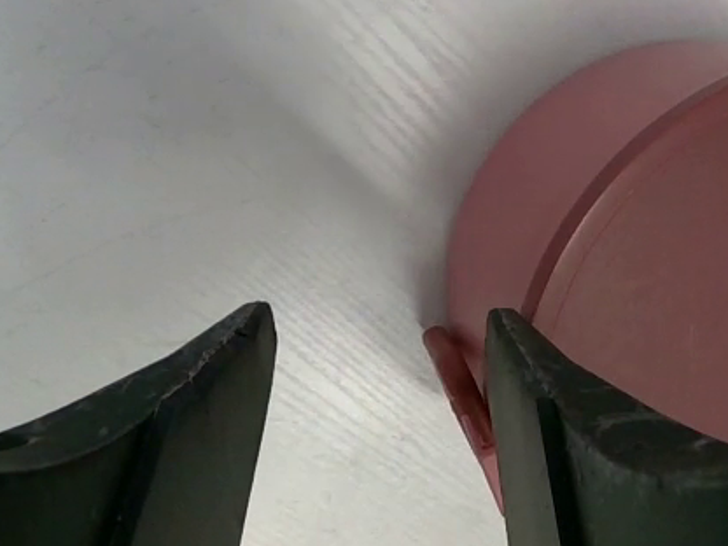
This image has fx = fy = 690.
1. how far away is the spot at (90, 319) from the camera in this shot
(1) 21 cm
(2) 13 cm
(1)
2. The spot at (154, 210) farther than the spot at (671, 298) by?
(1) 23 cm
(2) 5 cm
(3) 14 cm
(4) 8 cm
(2)
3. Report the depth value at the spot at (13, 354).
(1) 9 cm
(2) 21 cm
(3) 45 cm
(2)
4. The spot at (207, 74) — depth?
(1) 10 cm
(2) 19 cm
(2)
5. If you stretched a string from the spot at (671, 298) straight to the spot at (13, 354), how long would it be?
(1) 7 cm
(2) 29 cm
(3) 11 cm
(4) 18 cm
(4)
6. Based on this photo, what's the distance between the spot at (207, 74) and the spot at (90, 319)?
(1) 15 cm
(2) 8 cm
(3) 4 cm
(2)
